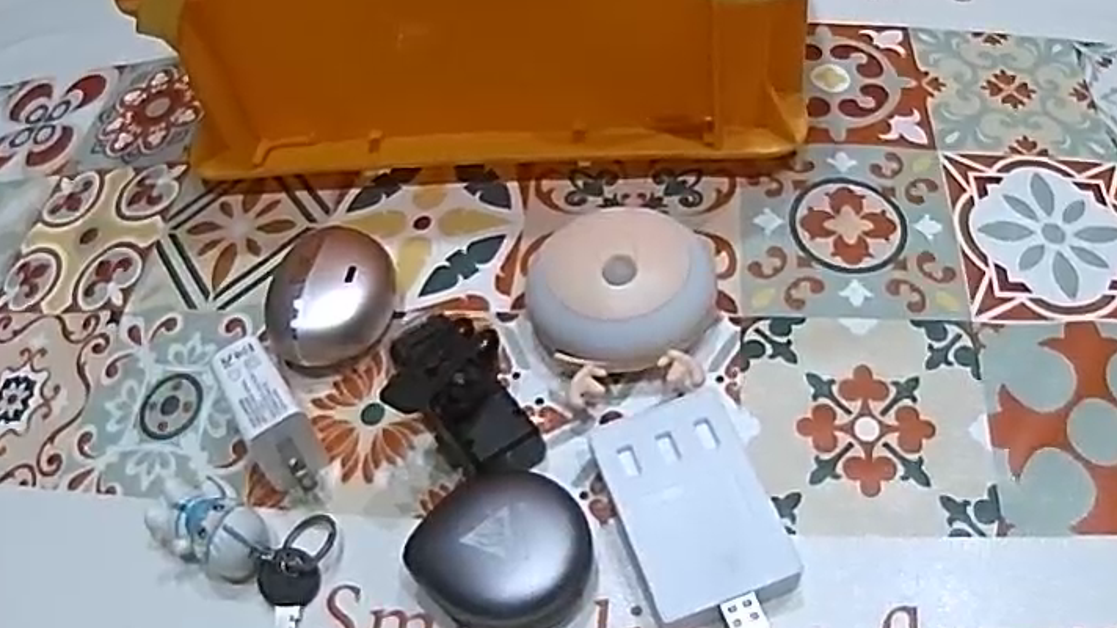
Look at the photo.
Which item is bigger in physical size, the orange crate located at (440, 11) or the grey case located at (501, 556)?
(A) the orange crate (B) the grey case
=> A
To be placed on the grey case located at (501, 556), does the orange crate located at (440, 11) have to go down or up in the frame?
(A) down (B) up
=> A
